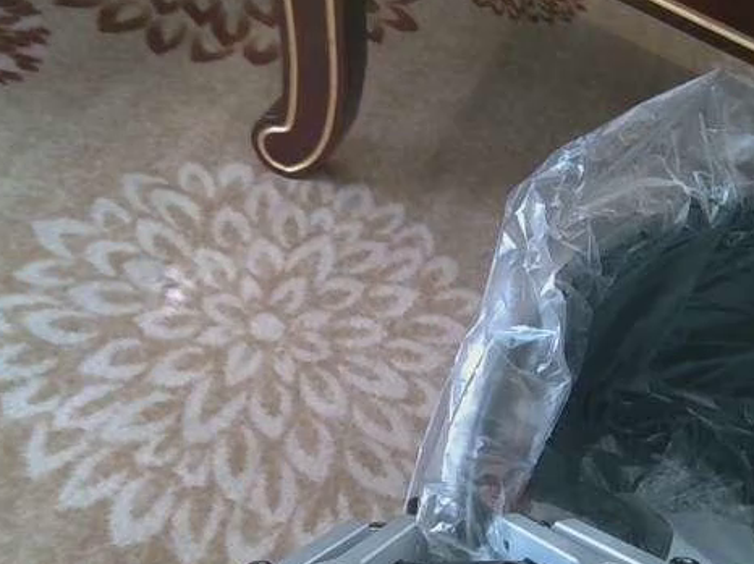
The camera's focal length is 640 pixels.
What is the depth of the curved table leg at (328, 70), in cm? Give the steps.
Physical size: about 7.6 cm
Endpoints: (282, 64), (363, 75)
Size in the image = sqrt((363 - 282)^2 + (75 - 64)^2) = 82 px
Depth = focal length * physical size / size in the image = 640 * 7.6 / 82 = 59.3 cm
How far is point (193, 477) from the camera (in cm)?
49.5
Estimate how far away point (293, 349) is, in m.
0.579
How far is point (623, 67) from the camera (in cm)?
100.8
